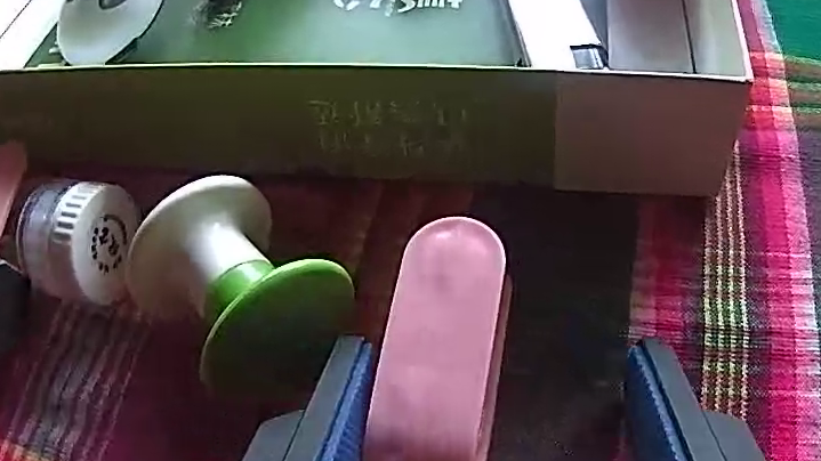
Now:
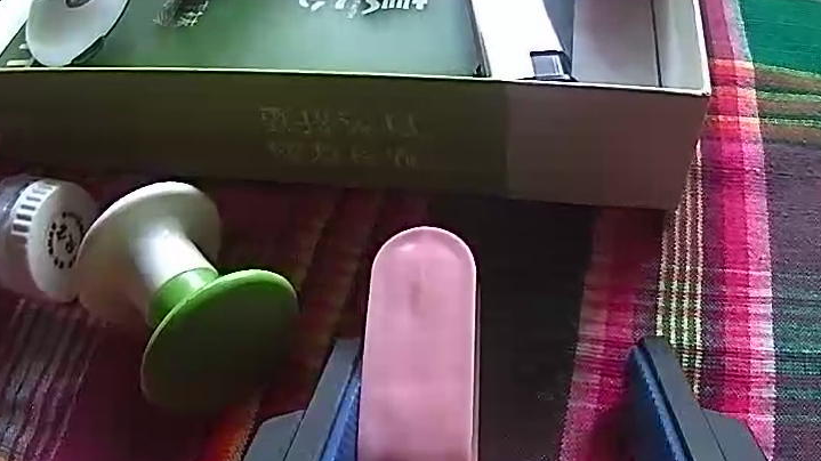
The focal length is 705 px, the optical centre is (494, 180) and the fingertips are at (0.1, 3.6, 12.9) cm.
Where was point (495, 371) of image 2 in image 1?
[546, 355]
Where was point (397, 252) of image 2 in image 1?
[428, 243]
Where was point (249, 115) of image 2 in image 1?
[293, 110]
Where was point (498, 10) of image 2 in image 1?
[532, 6]
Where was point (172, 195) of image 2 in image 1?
[223, 189]
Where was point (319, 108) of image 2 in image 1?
[368, 100]
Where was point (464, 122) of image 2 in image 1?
[510, 112]
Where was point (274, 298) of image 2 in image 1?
[332, 287]
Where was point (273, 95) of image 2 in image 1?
[317, 89]
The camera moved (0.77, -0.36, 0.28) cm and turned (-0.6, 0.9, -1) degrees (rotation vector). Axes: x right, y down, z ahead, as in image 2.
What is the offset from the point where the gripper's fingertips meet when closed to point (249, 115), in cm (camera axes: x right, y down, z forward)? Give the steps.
Match in image 1: (293, 110)
Lens distortion: too large to triangulate
Depth ~ 13.8 cm
Right of the camera ~ -5.0 cm
Down from the camera ~ -1.3 cm
From the fingertips = (right, down, depth) - fingertips = (-5.0, -1.3, 13.8) - (0.1, 3.6, 12.9) = (-5.1, -4.9, 0.9) cm
Between the fingers? no
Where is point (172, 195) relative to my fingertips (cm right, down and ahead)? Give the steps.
Match in image 1: (223, 189)
Lens distortion: too large to triangulate
Depth ~ 12.2 cm
Right of the camera ~ -6.0 cm
Down from the camera ~ 0.3 cm
From the fingertips = (right, down, depth) - fingertips = (-6.0, 0.3, 12.2) - (0.1, 3.6, 12.9) = (-6.1, -3.3, -0.7) cm
Between the fingers? no
